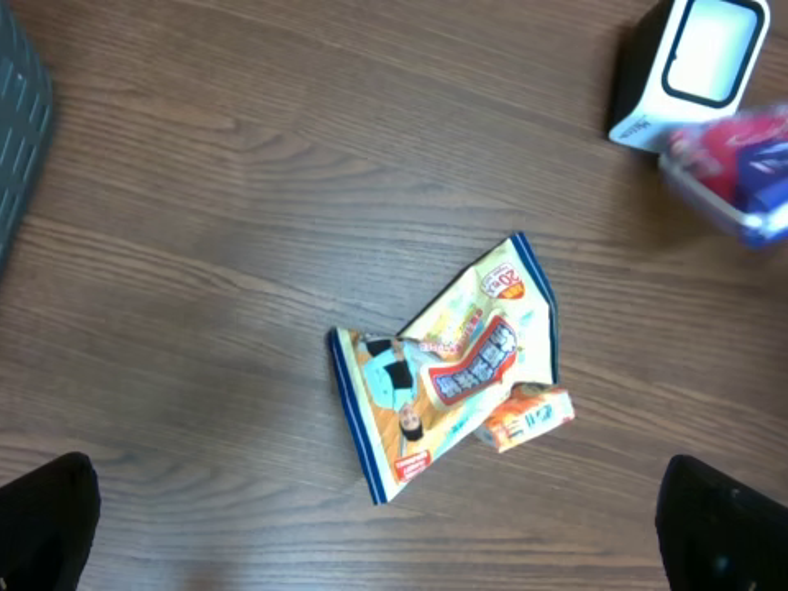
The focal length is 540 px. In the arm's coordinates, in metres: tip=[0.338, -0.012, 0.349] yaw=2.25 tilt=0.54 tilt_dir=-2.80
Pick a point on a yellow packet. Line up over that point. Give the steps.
Yellow packet: pixel (424, 386)
Where the gripper would land: (285, 359)
Gap right in the image ~ 0.105 m
Gap up in the image ~ -0.018 m
Image right, in the arm's axes = (cos(yaw), sin(yaw)) = (cos(2.25), sin(2.25)) = (-0.628, 0.778)
Image up, in the arm's axes = (-sin(yaw), cos(yaw)) = (-0.778, -0.628)
Move = gap right * image right + gap up * image up = 0.105 * (-0.628, 0.778) + (-0.018) * (-0.778, -0.628) = (-0.052, 0.093) m
Goal = tip + move = (0.338, -0.012) + (-0.052, 0.093) = (0.286, 0.081) m
Distance to move = sqrt((-0.052)**2 + 0.093**2) = 0.107 m
Already lined up (within 0.02 m)? 0.107 >= 0.02, so no
